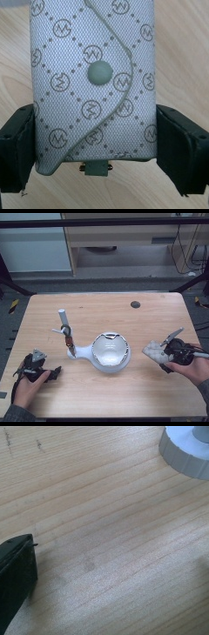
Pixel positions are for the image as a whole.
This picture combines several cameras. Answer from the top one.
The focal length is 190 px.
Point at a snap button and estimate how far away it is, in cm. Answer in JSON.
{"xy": [100, 72], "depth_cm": 8.0}
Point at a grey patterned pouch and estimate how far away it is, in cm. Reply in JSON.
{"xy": [93, 82], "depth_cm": 8.1}
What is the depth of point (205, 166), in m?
0.07
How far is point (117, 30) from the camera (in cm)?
8.2
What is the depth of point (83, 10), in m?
0.08
